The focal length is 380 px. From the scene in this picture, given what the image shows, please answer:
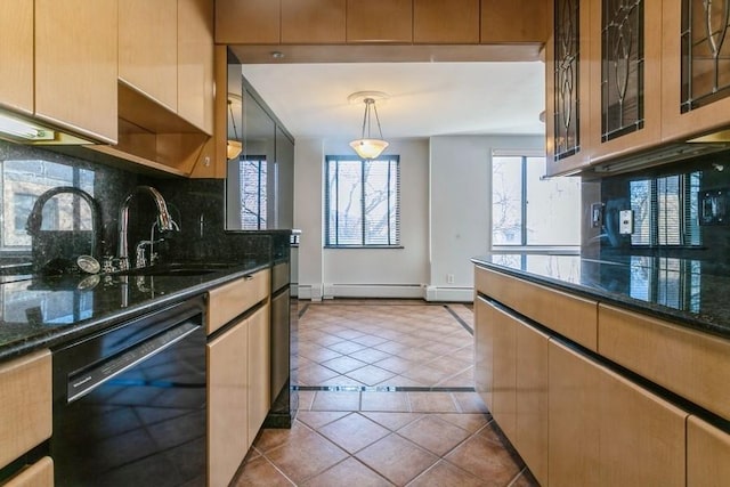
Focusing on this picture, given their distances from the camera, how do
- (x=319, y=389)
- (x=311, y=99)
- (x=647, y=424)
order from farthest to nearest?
(x=311, y=99), (x=319, y=389), (x=647, y=424)

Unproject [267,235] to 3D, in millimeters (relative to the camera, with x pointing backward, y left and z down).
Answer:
(-2080, 538, -44)

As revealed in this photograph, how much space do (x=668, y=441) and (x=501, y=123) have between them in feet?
15.7

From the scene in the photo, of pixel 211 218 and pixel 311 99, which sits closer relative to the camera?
pixel 211 218

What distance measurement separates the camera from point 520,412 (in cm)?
159

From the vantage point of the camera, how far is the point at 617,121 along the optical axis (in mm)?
1493

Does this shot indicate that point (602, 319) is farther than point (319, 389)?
No

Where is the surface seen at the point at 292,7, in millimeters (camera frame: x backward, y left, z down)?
(-2014, 387, -1261)

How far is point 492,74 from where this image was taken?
11.2ft

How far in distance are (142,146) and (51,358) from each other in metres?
1.69

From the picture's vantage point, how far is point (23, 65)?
0.94 metres

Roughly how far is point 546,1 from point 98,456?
2.60 meters

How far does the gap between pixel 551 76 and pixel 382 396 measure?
7.03 feet

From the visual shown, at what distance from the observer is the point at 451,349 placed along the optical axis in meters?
3.44

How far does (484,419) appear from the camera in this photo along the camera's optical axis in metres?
2.15

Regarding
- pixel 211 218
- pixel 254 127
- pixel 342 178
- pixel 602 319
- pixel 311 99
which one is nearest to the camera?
pixel 602 319

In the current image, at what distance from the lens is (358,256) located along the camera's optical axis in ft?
19.8

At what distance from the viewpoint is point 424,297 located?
19.4 ft

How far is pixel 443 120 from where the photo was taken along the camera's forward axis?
15.9ft

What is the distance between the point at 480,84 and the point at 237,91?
2.43 m

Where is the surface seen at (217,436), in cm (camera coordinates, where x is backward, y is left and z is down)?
(-132, 52, 68)

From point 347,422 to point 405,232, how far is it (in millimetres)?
4112
